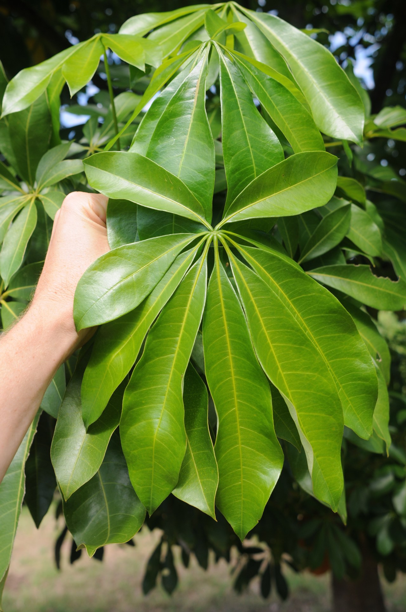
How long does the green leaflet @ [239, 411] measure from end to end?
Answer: 17.5 cm.
